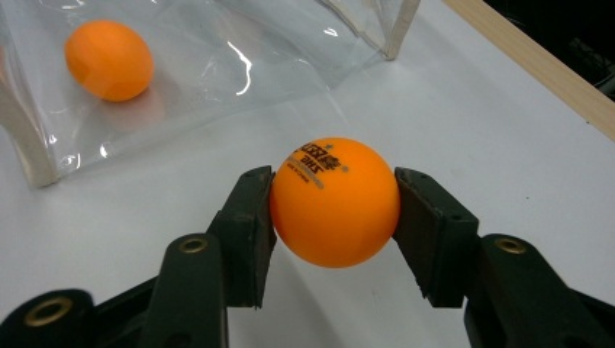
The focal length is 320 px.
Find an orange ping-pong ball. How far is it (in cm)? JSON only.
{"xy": [334, 196], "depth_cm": 7.0}
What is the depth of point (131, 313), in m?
0.062
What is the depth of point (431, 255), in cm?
7.0
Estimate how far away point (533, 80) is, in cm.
26.4
